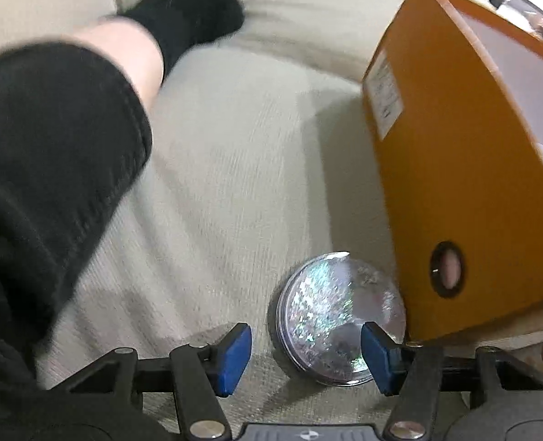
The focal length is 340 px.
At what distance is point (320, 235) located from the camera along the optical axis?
0.643ft

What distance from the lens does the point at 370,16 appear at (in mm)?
337

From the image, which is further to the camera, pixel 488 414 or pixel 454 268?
pixel 454 268

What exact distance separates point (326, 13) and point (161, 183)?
27.0 cm

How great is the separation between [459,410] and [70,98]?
26.2 cm

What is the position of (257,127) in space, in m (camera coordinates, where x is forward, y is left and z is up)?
(0.230, 0.010, 0.065)

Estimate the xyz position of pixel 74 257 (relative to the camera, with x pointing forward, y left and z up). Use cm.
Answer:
(12.5, 8.3, -1.3)

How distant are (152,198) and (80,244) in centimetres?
6.7

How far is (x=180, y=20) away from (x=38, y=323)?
0.832 feet

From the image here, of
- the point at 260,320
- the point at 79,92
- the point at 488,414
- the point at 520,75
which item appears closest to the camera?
the point at 488,414

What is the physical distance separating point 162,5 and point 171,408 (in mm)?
298

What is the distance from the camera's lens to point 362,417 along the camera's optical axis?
0.15 m

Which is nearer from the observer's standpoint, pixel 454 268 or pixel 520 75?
pixel 454 268

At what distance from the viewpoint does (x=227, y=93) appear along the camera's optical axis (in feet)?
0.81

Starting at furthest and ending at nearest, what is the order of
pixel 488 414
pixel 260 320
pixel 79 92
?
pixel 260 320 → pixel 79 92 → pixel 488 414

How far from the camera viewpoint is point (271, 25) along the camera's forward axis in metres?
0.30

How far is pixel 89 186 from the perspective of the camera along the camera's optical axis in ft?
0.44

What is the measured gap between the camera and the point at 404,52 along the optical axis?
0.19 m

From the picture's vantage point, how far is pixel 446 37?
5.78 inches

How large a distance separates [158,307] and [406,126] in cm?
17.3

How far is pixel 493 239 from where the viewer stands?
0.376ft

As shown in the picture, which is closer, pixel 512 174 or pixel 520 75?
pixel 512 174

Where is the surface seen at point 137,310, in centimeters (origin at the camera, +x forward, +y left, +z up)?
(16.1, 7.0, -4.4)
